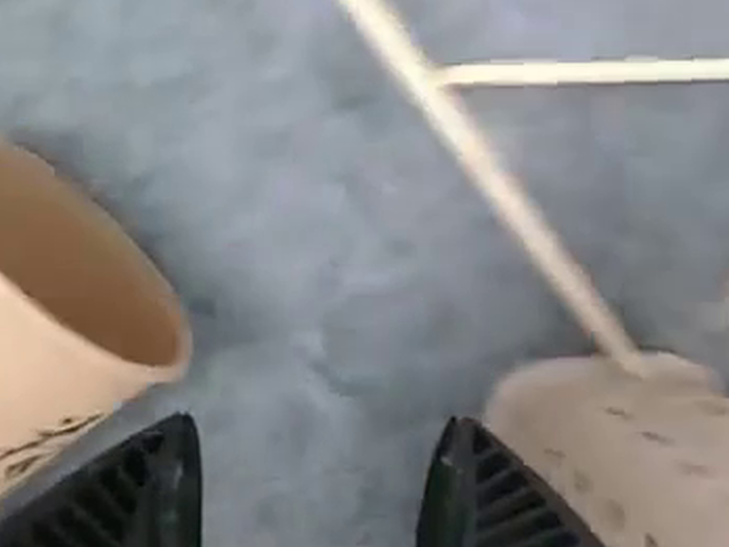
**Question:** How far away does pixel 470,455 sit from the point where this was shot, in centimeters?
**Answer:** 12.9

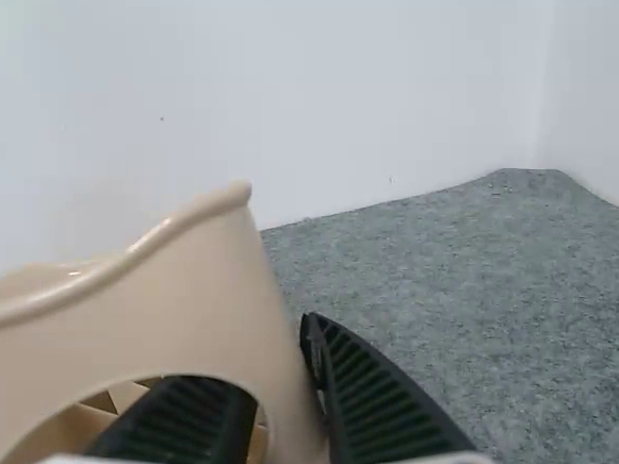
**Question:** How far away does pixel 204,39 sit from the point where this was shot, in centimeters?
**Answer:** 41.1

